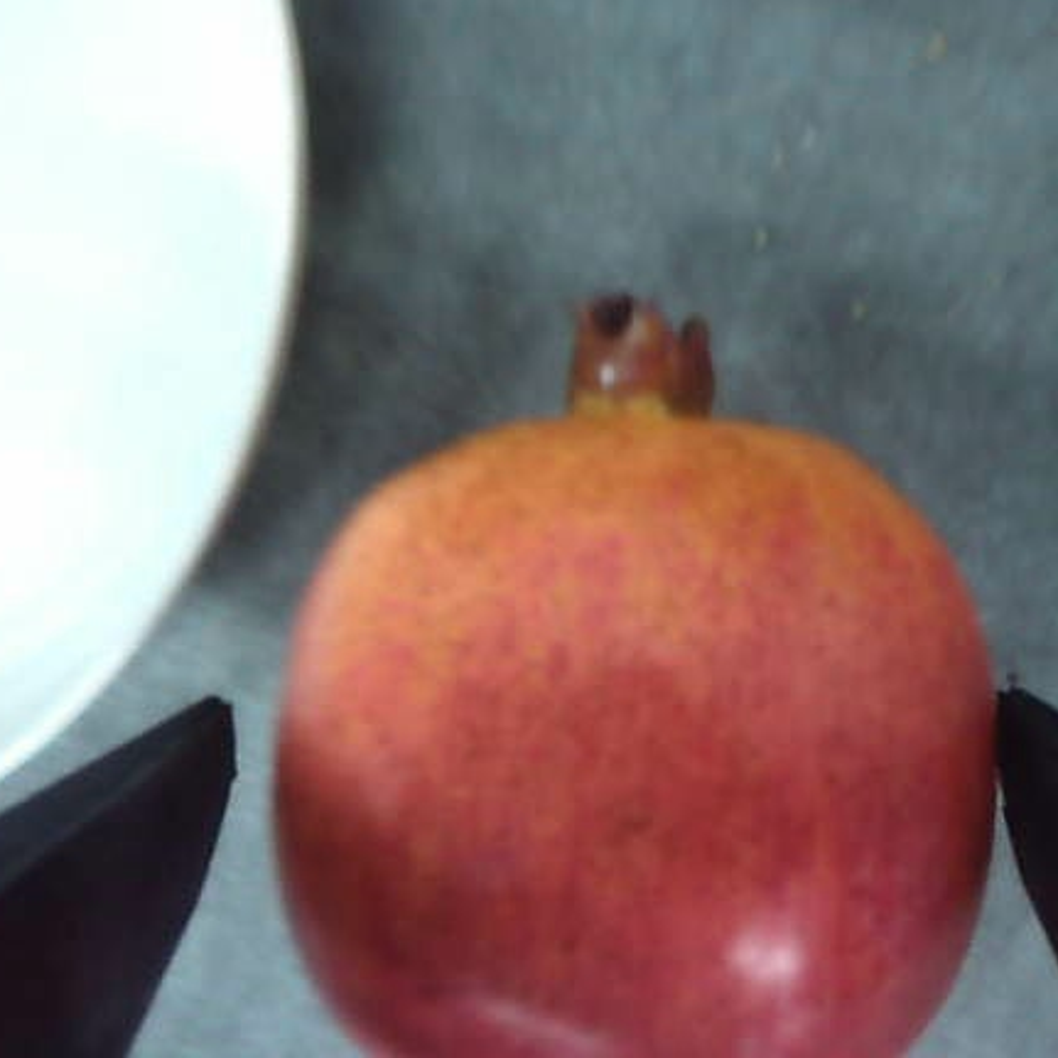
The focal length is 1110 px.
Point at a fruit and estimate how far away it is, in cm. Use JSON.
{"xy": [634, 732], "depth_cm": 8.6}
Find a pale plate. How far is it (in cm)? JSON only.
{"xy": [57, 74], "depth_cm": 15.7}
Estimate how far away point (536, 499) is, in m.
0.096
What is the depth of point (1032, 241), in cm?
14.6
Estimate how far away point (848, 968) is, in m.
0.086
